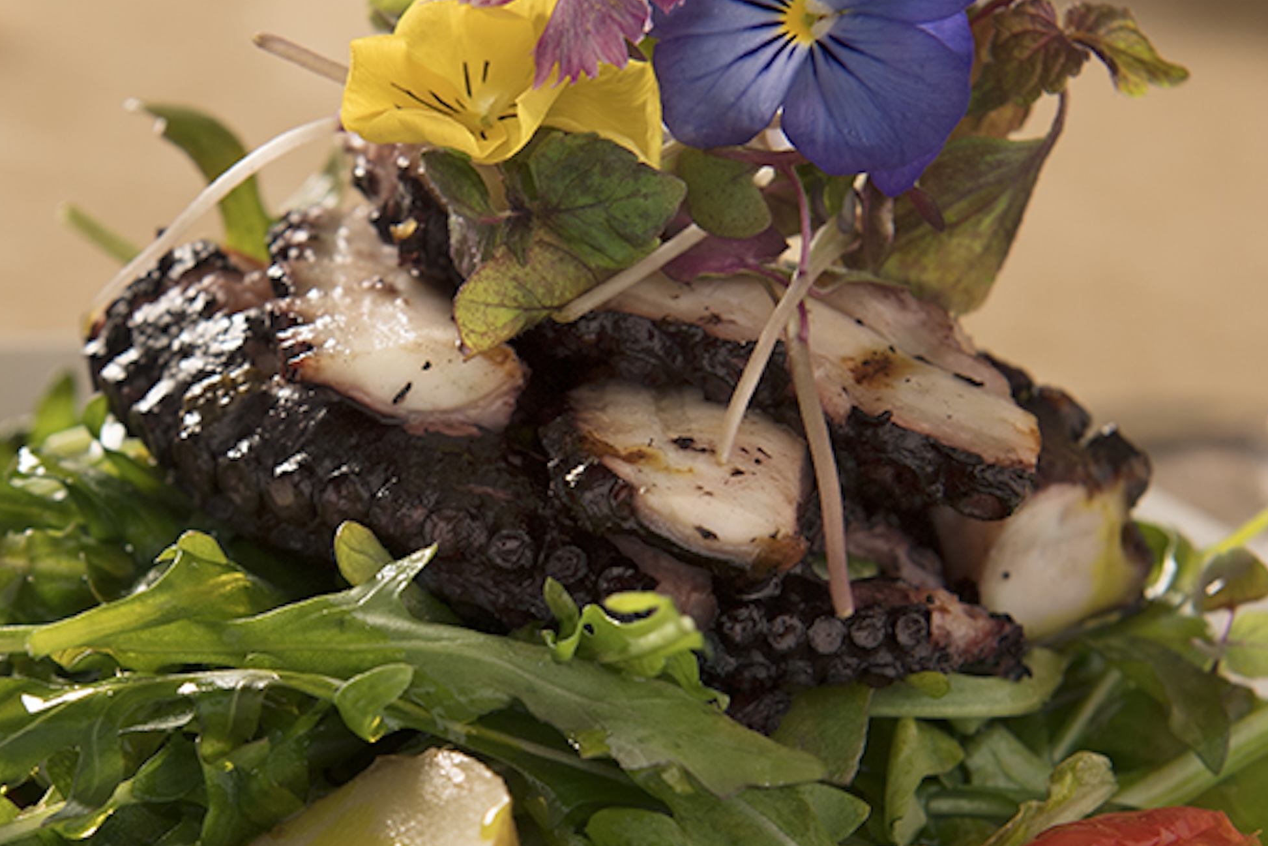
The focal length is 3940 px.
Compute the real length of the charred octopus skin.
0.091 m.
Let me know the depth of the charred octopus skin.
0.327 m.
